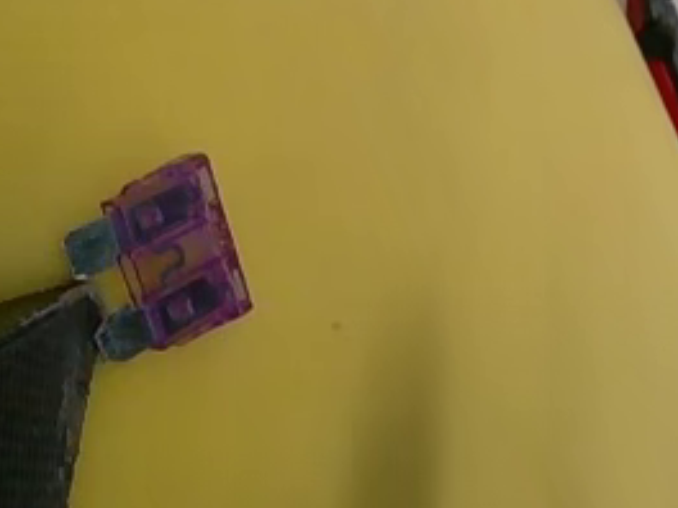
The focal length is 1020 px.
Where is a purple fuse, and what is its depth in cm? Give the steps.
Position in the image: (170, 255)
Edge pixels: (129, 183), (186, 342)
Size in pixels = √((186 − 129)² + (342 − 183)²) = 169 px
Actual size ≈ 1.7 cm
Distance from the camera = focal length × actual size ÷ size in pixels = 1020 × 1.7 ÷ 169 = 10.3 cm
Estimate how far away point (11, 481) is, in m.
0.075
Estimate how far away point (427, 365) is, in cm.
16.0
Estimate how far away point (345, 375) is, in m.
0.138
